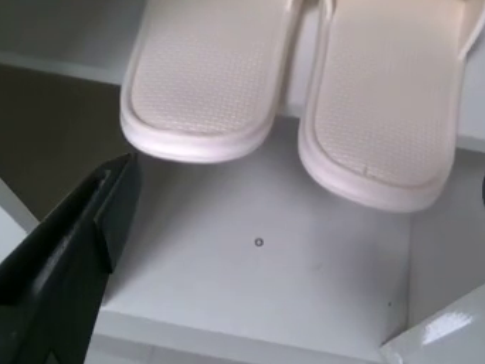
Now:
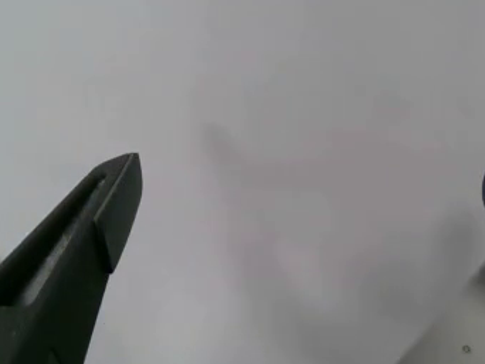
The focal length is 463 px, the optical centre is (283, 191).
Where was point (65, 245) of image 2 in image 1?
on the gripper
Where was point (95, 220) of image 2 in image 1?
on the gripper
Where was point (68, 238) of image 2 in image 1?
on the gripper
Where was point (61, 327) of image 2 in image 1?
on the gripper
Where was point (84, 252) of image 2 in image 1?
on the gripper
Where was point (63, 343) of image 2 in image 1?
on the gripper
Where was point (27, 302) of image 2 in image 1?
on the gripper
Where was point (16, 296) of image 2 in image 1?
on the gripper
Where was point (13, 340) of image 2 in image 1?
on the gripper
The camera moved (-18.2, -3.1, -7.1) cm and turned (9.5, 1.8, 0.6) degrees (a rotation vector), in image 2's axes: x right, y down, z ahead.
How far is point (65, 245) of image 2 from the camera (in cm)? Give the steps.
Match in image 1: it moves with the camera, so can't triangulate
Depth by eye: about 8.7 cm
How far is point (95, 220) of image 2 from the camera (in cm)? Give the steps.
Match in image 1: it moves with the camera, so can't triangulate
Depth by eye: about 9.5 cm
